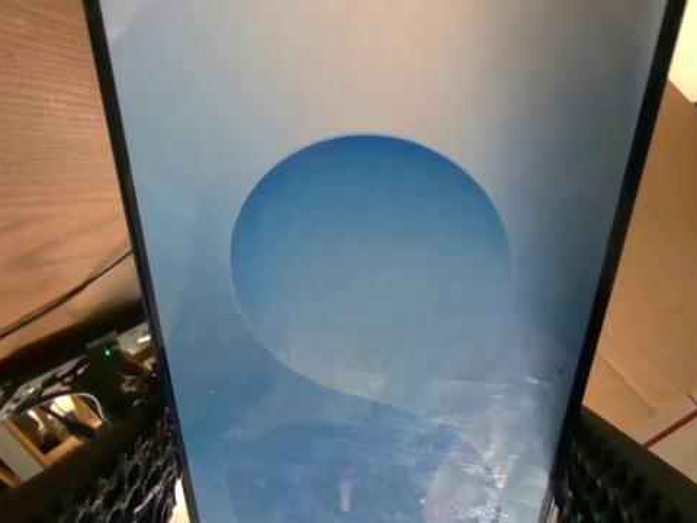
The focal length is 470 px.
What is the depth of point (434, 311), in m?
0.08
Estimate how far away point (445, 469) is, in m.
0.09
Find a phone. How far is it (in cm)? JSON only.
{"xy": [379, 150], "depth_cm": 6.9}
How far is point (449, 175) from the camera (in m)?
0.07
